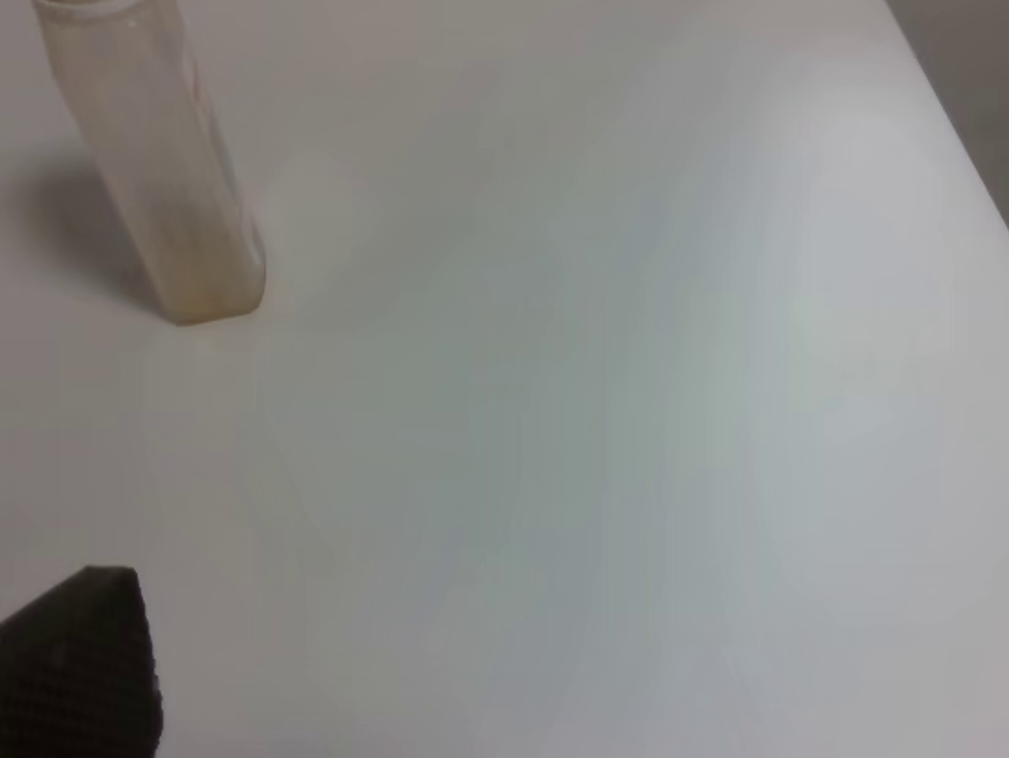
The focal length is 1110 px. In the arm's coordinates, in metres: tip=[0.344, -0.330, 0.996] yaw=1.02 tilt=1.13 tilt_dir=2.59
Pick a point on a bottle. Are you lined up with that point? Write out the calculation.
Bottle: at (103, 0)
Spot straight below the gripper: below the picture
Offset right in the picture ≈ -0.146 m
Offset up in the picture ≈ 0.270 m
Picture right, in the arm's axes = (cos(yaw), sin(yaw)) = (cos(1.02), sin(1.02)) = (0.523, 0.852)
Picture up, in the arm's axes = (-sin(yaw), cos(yaw)) = (-0.852, 0.523)
Move = offset right × picture right + offset up × picture up = -0.146 × (0.523, 0.852) + 0.270 × (-0.852, 0.523) = (-0.306, 0.017) m
New position = tip + move = (0.344, -0.330) + (-0.306, 0.017) = (0.038, -0.313) m
Distance to move = √((-0.306)² + 0.017²) = 0.306 m
Lined up (within 0.02 m)? 0.306 ≥ 0.02, so no
